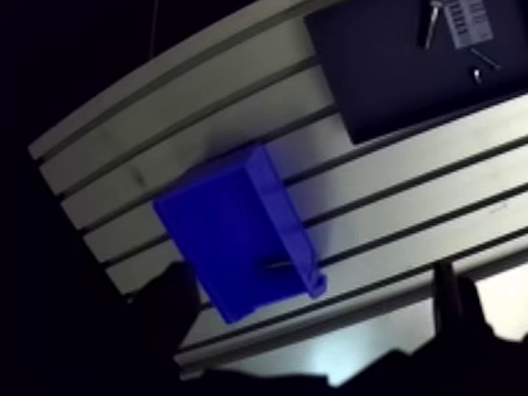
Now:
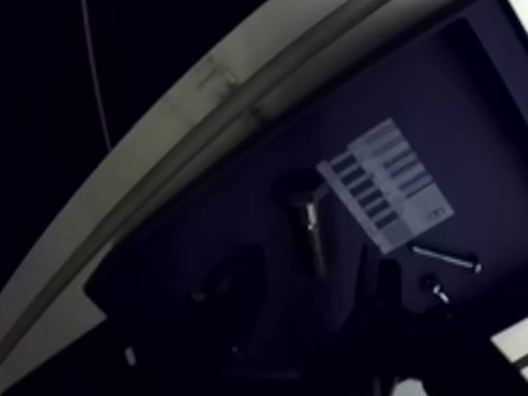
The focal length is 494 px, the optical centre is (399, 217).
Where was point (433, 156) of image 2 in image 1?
[490, 9]
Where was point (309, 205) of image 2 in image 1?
[435, 8]
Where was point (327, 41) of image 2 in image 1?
out of view
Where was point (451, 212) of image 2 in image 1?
[491, 36]
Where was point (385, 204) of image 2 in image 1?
[464, 24]
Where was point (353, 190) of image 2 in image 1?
[452, 13]
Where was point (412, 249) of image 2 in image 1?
[470, 49]
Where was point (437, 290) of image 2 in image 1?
[476, 73]
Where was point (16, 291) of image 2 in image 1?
[219, 27]
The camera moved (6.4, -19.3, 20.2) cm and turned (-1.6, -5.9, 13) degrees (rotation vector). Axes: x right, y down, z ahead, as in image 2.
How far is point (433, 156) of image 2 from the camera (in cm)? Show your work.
In image 1: (490, 9)
Lens distortion: too large to triangulate
Estimated depth: about 19.4 cm
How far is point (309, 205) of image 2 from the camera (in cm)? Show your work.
In image 1: (435, 8)
Lens distortion: too large to triangulate
Estimated depth: about 18.5 cm
